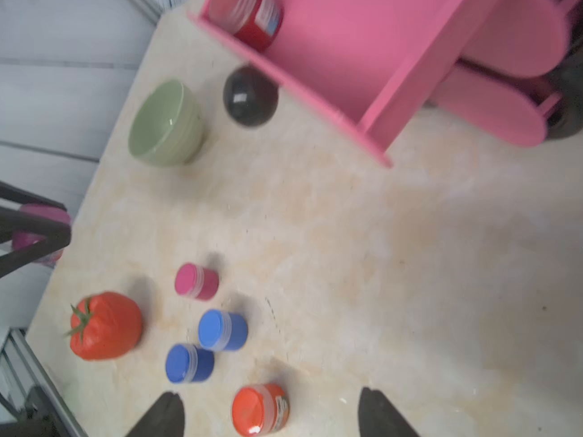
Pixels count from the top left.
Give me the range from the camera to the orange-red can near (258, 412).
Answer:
approx. 21.1cm
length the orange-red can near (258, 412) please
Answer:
approx. 4.4cm
